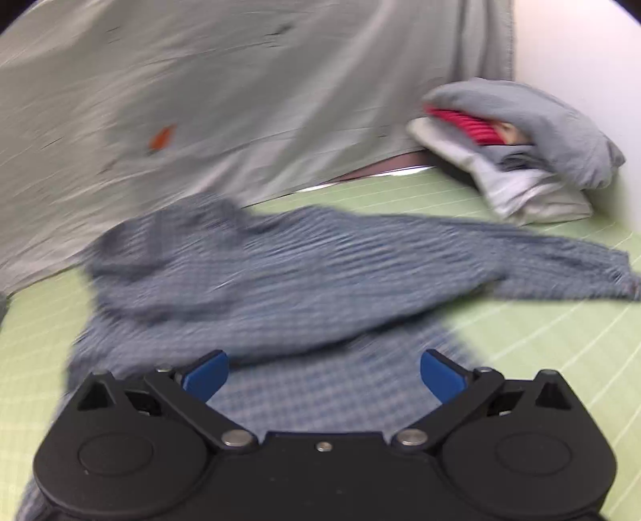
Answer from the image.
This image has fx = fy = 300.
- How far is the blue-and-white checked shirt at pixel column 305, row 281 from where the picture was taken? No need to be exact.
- 305 millimeters
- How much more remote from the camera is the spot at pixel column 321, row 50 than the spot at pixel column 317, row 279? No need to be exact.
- 116 millimeters
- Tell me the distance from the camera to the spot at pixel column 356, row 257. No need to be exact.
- 322 millimeters
